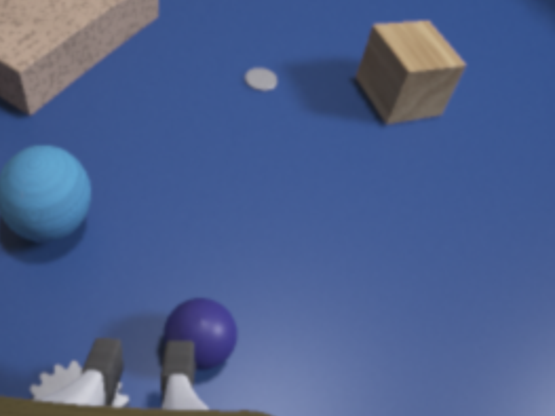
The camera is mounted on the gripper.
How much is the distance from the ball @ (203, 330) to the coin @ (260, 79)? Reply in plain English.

~6.8 inches

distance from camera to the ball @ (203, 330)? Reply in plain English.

Somewhere near 7.5 inches.

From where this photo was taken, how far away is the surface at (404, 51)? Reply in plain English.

Depth: 11.3 inches.

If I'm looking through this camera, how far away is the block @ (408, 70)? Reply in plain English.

It's about 10.9 inches away.

